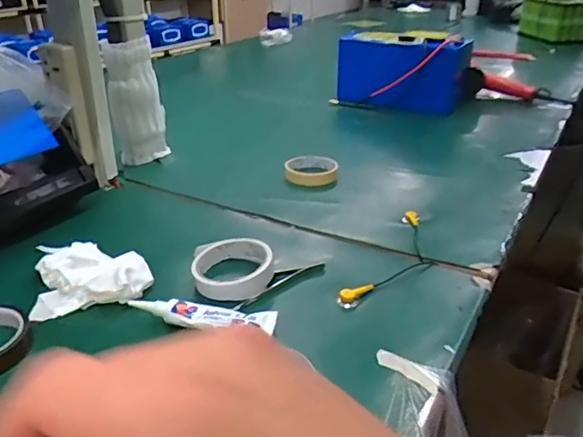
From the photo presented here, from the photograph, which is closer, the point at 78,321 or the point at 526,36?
the point at 78,321

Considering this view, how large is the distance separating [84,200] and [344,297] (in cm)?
42.5

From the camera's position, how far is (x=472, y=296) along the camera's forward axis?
546mm

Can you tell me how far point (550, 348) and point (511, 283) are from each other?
0.166 m

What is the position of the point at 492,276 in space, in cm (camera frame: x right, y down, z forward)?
(22.0, 6.4, 58.4)

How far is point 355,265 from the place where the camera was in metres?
0.615

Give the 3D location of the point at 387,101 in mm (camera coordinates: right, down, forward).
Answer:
(197, -239, 1088)

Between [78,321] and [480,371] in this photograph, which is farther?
[480,371]

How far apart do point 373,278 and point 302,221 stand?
171 mm

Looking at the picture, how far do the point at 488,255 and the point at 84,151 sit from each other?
22.05 inches

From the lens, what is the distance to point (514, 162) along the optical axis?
893mm

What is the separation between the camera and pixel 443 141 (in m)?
1.058

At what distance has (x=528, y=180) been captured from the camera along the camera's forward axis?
814mm

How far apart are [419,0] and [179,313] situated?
207.1 cm

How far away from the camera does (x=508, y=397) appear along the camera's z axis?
89.6cm

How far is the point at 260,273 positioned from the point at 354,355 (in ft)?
0.441

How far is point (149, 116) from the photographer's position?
0.857 meters

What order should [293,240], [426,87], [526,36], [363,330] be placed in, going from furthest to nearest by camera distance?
[526,36], [426,87], [293,240], [363,330]

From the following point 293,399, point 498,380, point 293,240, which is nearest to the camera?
point 293,399

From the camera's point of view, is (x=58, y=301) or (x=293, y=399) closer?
(x=293, y=399)

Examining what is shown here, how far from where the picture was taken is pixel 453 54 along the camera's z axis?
1008mm

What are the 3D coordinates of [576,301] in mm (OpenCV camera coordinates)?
(611, 179, 1145)

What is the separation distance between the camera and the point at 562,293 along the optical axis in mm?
1139
